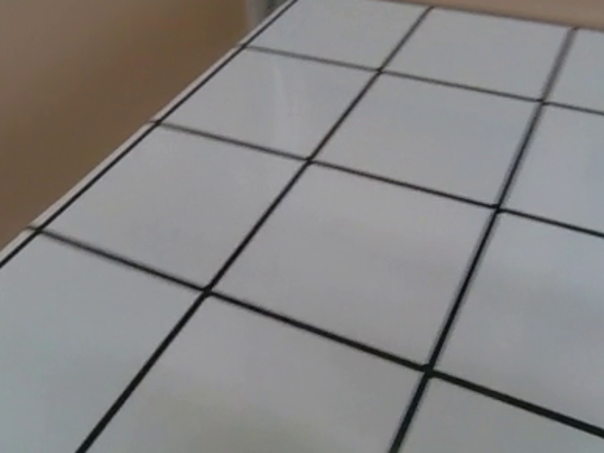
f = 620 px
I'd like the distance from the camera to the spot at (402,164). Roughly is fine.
32cm.
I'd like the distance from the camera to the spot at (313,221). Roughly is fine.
30cm.
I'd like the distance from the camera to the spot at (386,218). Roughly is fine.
29cm.
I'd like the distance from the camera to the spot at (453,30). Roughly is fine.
43cm.
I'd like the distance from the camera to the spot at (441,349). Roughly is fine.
24cm.
